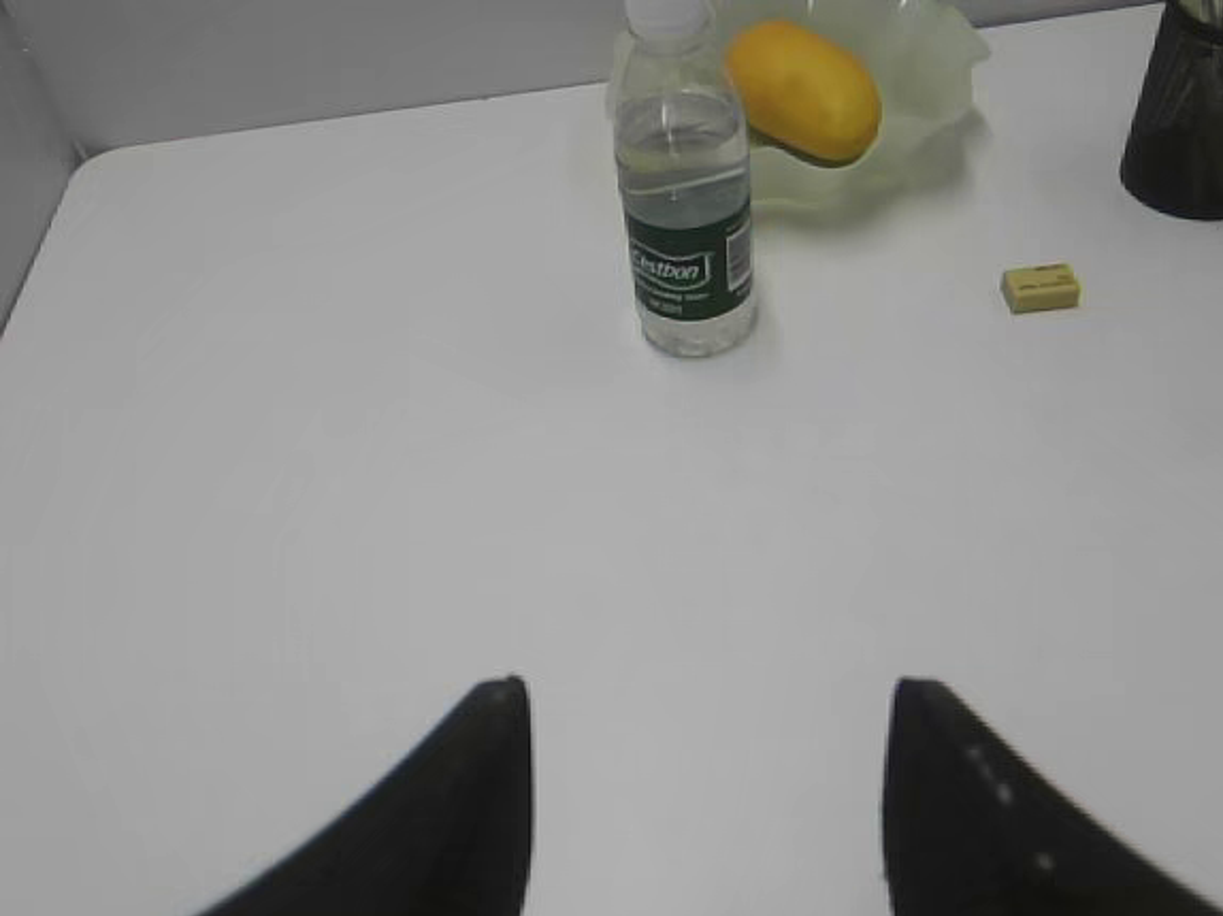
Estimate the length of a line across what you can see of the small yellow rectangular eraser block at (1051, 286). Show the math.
Real span ≈ 3.5 cm
Endpoints: (1004, 292), (1078, 284)
Span in pixels = √((1078 − 1004)² + (292 − 284)²) = 74 px
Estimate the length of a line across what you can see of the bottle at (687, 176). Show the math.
Real span ≈ 5.6 cm
Endpoints: (619, 181), (749, 172)
Span in pixels = √((749 − 619)² + (181 − 172)²) = 130 px
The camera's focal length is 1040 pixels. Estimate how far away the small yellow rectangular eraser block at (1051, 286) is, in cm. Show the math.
Depth = focal length × real span ÷ span in pixels = 1040 × 3.5 ÷ 74 = 49.2 cm
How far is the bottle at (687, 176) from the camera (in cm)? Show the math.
Depth = focal length × real span ÷ span in pixels = 1040 × 5.6 ÷ 130 = 44.8 cm
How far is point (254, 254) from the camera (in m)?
0.60
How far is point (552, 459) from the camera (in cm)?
47.5
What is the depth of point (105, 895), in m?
0.36
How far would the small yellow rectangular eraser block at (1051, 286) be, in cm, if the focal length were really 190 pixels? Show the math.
Depth = focal length × real span ÷ span in pixels = 190 × 3.5 ÷ 74 = 9.0 cm
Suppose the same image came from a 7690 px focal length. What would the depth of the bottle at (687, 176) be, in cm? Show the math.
Depth = focal length × real span ÷ span in pixels = 7690 × 5.6 ÷ 130 = 331.3 cm
